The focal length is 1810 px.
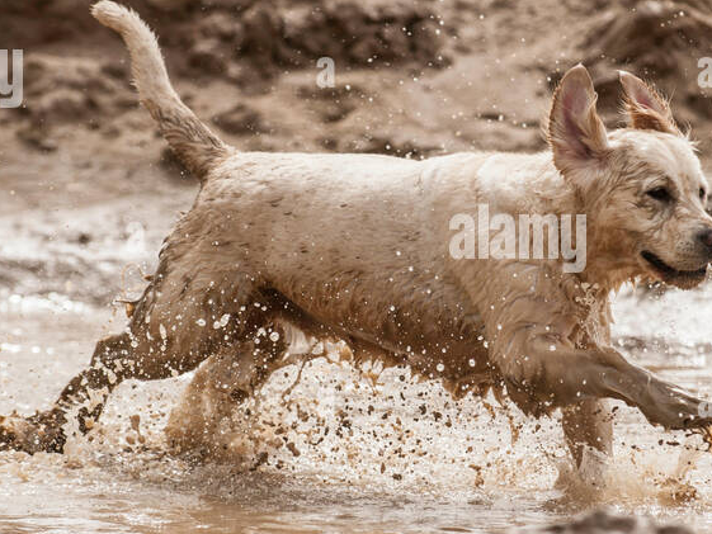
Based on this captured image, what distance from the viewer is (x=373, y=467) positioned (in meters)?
6.91

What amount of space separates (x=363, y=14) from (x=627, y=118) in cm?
771

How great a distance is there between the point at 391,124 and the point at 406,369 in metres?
5.83

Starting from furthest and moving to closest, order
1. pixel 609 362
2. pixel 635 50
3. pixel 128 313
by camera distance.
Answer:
pixel 635 50 → pixel 128 313 → pixel 609 362

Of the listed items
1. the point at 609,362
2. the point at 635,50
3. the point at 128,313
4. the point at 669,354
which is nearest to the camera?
the point at 609,362

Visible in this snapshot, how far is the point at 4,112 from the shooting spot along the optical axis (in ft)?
46.4

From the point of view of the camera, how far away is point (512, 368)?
6.01 m

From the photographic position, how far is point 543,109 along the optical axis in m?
12.6

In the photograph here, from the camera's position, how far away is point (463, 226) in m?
6.26

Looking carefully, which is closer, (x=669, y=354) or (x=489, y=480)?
(x=489, y=480)

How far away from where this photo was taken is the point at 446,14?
1404 centimetres

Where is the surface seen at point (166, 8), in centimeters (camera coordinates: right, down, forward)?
(-146, -201, 1433)

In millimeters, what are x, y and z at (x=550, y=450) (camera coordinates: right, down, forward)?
(762, 724, 7078)

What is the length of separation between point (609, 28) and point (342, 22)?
2159 mm

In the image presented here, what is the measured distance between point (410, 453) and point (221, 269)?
105 centimetres

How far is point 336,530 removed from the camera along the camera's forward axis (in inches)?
228

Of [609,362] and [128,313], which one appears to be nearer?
[609,362]

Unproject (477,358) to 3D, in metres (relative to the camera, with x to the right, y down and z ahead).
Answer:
(0.43, 0.32, 6.39)

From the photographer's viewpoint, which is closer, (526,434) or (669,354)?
(526,434)

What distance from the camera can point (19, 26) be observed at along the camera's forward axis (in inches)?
576

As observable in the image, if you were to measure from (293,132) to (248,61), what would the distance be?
1.19 m

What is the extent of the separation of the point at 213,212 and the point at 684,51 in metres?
6.64

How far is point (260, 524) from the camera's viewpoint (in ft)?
19.3
